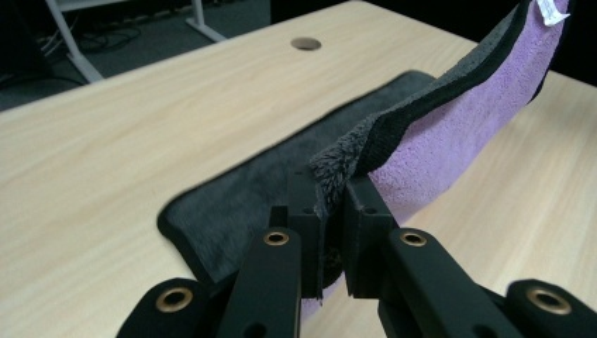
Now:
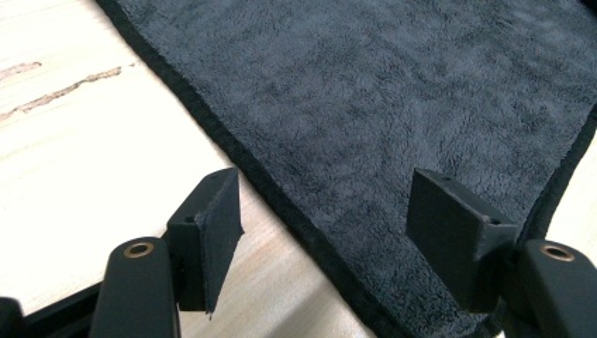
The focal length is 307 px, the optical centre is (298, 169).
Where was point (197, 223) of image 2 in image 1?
on the gripper
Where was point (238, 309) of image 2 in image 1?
out of view
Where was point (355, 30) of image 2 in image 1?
hidden
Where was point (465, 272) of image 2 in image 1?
on the gripper
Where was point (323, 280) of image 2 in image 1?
out of view
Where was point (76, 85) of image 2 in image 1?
out of view
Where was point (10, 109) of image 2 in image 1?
out of view
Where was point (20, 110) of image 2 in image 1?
out of view
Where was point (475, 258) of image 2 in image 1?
on the gripper
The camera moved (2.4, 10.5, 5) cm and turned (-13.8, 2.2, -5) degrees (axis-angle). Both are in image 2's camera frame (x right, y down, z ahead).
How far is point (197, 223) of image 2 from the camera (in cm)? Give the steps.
Same point in image 1: it moves with the camera, so can't triangulate
Estimated depth ≈ 6.8 cm
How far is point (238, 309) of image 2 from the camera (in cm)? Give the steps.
Same point in image 1: out of view, so can't triangulate
Estimated depth ≈ 11.6 cm
